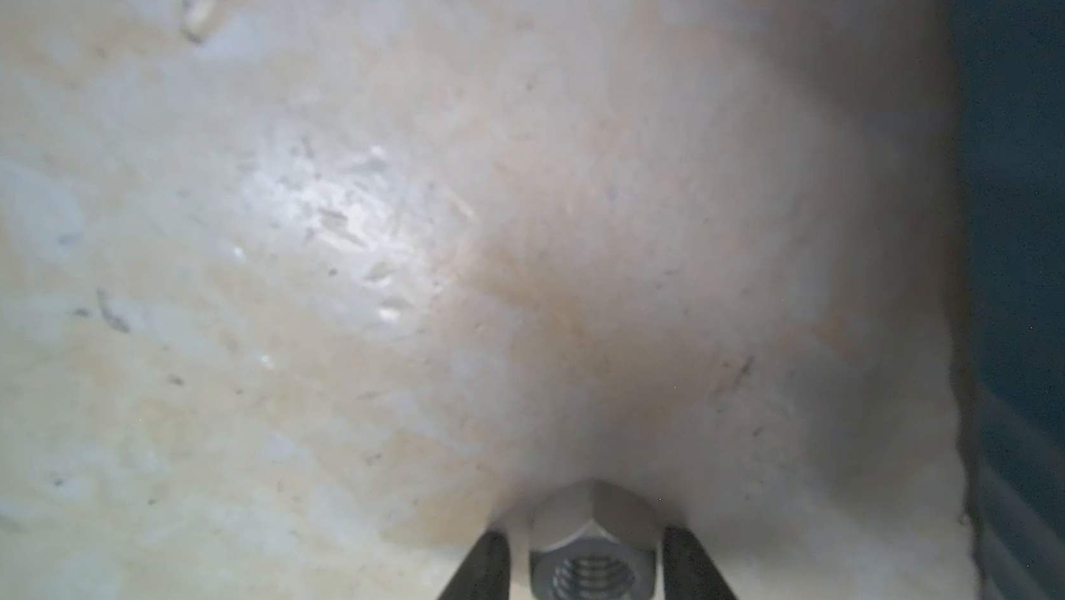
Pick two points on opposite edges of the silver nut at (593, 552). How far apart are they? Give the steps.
Actual span ≈ 2.5 cm
Edge pixels: (529, 550), (655, 554)
Apparent span = √((655 − 529)² + (554 − 550)²) = 126 px
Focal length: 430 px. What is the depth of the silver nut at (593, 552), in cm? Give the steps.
Depth = focal length × actual span ÷ apparent span = 430 × 2.5 ÷ 126 = 8.5 cm
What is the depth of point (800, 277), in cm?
7.0
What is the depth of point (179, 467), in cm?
8.5
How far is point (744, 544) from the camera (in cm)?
9.5
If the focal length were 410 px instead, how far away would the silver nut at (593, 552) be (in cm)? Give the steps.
Depth = focal length × actual span ÷ apparent span = 410 × 2.5 ÷ 126 = 8.1 cm
